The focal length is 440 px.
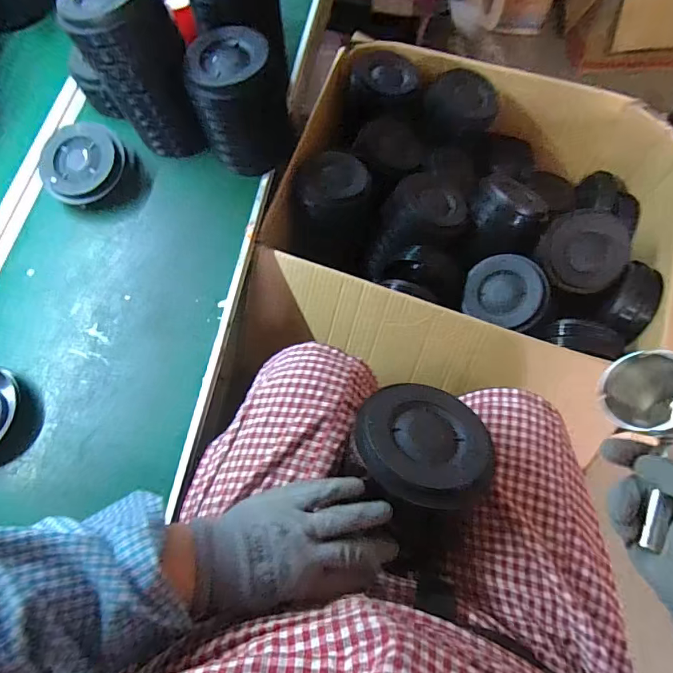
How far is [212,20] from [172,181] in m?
0.222

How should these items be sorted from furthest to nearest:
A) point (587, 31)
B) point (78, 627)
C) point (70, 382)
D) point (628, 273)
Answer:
point (587, 31) → point (628, 273) → point (70, 382) → point (78, 627)

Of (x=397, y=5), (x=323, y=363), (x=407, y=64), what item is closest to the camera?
(x=323, y=363)

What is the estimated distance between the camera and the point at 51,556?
0.269 meters

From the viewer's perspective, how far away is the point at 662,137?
2.320 feet

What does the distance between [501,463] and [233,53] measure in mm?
584

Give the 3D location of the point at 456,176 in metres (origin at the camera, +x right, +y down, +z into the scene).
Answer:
(0.207, -0.278, 0.762)

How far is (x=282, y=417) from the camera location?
447 mm

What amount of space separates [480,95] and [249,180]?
436 millimetres

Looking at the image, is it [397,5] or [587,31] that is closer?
[397,5]

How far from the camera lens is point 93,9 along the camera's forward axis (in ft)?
1.707

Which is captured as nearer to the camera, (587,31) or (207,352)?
(207,352)

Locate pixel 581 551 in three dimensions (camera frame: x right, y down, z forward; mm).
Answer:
(220, 192, 393)

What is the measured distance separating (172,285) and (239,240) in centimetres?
11.0

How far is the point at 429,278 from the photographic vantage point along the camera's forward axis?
689 millimetres

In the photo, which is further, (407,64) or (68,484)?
(407,64)

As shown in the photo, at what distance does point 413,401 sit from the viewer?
1.359ft

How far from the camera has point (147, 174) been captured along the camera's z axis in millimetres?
661

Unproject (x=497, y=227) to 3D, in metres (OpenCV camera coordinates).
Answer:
(0.255, -0.173, 0.698)

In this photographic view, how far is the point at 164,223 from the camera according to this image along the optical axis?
2.072 ft

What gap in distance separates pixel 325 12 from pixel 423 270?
2.526 ft

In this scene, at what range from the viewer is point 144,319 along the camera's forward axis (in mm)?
585

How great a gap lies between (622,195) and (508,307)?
38.1 cm
